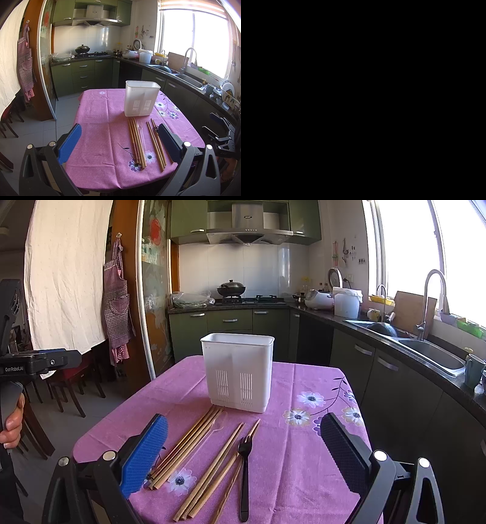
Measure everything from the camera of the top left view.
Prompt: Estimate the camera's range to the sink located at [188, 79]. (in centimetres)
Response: 96.8 cm, roughly.

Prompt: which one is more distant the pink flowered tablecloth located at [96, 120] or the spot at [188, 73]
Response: The spot at [188, 73].

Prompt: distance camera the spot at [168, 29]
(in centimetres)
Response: It's 120.1 cm away.

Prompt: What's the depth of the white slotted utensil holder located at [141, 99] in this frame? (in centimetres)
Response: I'd estimate 37.8 cm.

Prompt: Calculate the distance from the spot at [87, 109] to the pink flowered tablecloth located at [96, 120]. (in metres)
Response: It's about 0.096 m.

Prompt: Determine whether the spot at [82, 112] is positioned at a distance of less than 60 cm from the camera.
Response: yes

